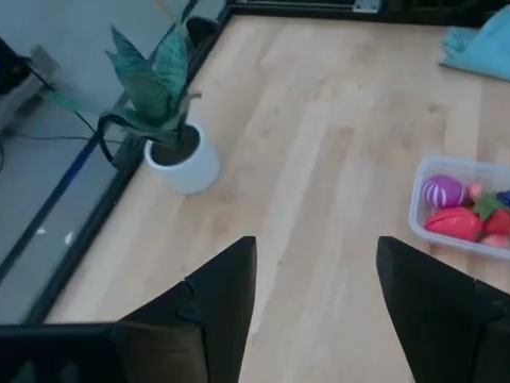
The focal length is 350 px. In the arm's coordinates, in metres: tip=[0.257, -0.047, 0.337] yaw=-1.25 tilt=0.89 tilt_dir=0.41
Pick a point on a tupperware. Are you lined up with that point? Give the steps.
Tupperware: at (488, 207)
Where the gripper would land if lowered vertically: (333, 358)
Offset right in the image ≈ 0.204 m
Offset up in the image ≈ 0.162 m
Image right, in the arm's axes = (cos(yaw), sin(yaw)) = (cos(-1.25), sin(-1.25)) = (0.315, -0.949)
Image up, in the arm's axes = (-sin(yaw), cos(yaw)) = (0.949, 0.315)
Move = offset right × image right + offset up × image up = 0.204 × (0.315, -0.949) + 0.162 × (0.949, 0.315) = (0.218, -0.143) m
Goal = tip + move = (0.257, -0.047) + (0.218, -0.143) = (0.475, -0.190) m
Distance to move = √(0.218² + (-0.143)²) = 0.261 m
Lined up (within 0.02 m)? 0.261 ≥ 0.02, so no
